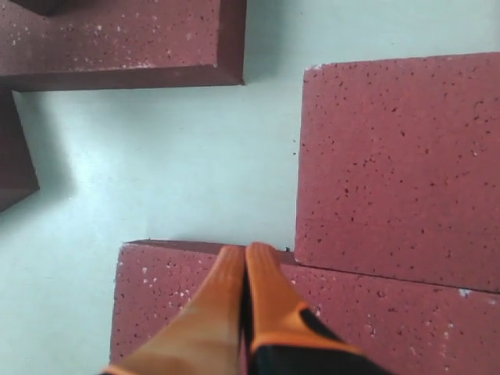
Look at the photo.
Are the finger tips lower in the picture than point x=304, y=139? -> Yes.
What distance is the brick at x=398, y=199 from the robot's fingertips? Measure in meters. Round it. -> 0.12 m.
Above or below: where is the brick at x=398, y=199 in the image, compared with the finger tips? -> Above.
